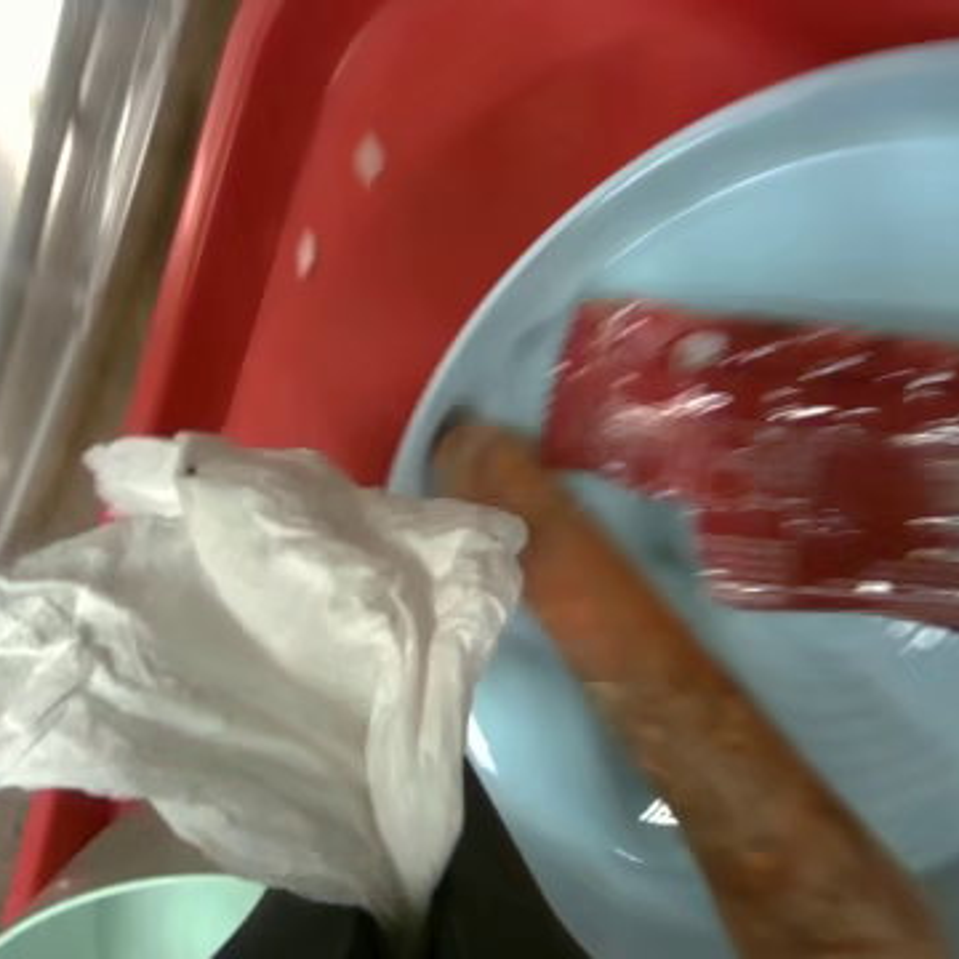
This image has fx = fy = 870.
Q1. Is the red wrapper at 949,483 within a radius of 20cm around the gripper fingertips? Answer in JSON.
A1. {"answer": true}

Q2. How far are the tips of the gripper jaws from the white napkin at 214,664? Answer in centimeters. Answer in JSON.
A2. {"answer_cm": 2.7}

